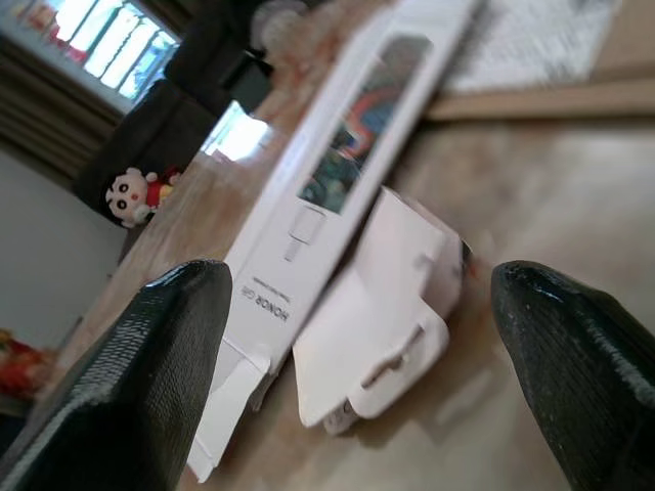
Q: Compute the depth of the point at (519, 16) in camera coordinates. In inches, please.
A: 8.5 in.
Q: Compute the depth of the point at (611, 74) in camera coordinates. In inches, please.
A: 6.0 in.
Q: Compute the depth of the point at (559, 209) in camera coordinates. In inches, please.
A: 5.9 in.
Q: Compute the depth of the point at (419, 440) in camera coordinates. In inches, please.
A: 5.4 in.
Q: Compute the depth of the point at (536, 291) in camera coordinates. In inches, please.
A: 3.2 in.
Q: Compute the depth of the point at (124, 383) in camera coordinates. In inches, please.
A: 2.2 in.
Q: Could you tell me how far apart the point at (310, 188) and the point at (536, 291) really are? In inches, please.
A: 6.8 in.
